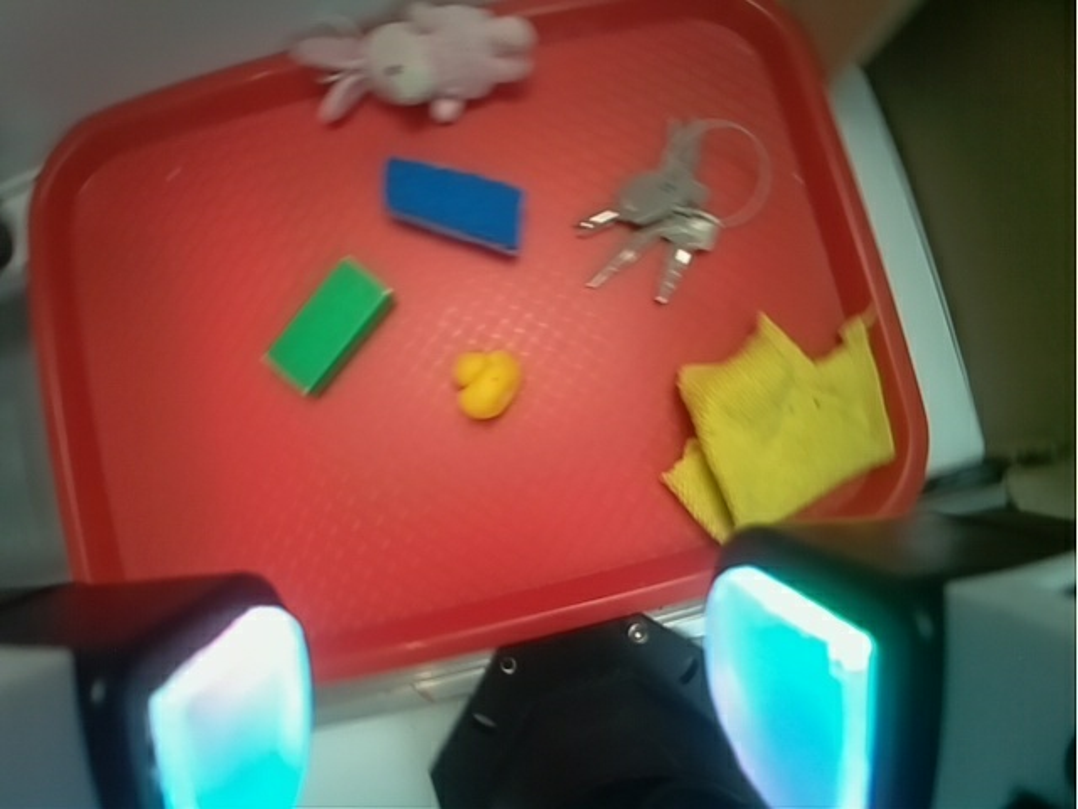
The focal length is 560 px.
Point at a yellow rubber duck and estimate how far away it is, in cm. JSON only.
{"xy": [489, 378], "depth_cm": 23.7}
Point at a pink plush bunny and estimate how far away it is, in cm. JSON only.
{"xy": [443, 58], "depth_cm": 25.1}
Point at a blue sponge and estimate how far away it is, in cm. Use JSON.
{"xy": [477, 209], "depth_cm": 25.2}
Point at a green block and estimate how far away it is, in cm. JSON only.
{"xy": [342, 312], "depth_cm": 25.3}
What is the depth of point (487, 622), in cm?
24.7
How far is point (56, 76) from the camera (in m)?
0.24
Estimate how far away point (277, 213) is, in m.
0.27
